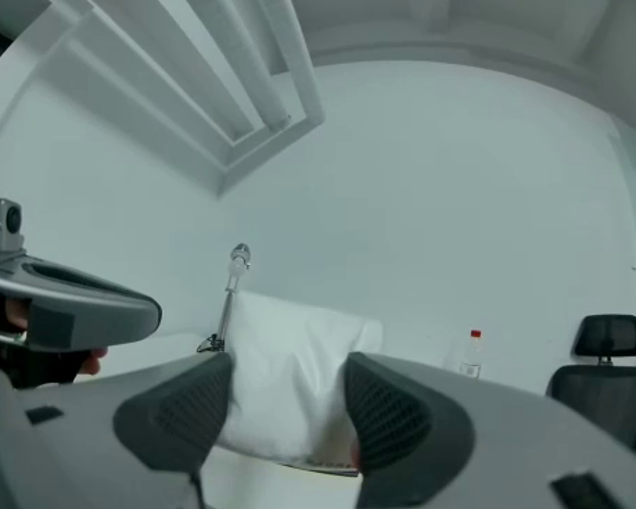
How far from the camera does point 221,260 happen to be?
0.912 meters

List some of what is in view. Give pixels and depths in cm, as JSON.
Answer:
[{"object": "pack", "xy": [287, 368], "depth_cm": 10.5}]

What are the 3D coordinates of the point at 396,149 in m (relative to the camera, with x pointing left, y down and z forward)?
(-0.354, -0.453, 0.846)

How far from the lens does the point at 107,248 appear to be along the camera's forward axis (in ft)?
1.603

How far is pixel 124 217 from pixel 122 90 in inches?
19.62

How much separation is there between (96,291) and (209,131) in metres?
1.145

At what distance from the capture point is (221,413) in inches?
3.49

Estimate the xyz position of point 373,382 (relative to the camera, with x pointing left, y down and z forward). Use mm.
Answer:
(-27, 60, 90)

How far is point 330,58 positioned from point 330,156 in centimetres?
80.9

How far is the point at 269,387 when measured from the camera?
101mm

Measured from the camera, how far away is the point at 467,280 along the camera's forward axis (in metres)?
0.699

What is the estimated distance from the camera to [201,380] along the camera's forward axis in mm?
74

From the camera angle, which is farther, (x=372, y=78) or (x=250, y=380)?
(x=372, y=78)

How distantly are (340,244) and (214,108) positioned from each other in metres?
0.953

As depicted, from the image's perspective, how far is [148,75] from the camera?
20.64 inches

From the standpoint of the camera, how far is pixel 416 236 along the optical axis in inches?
30.12

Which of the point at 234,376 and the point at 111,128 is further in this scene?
the point at 111,128

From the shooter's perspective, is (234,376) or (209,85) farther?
(209,85)
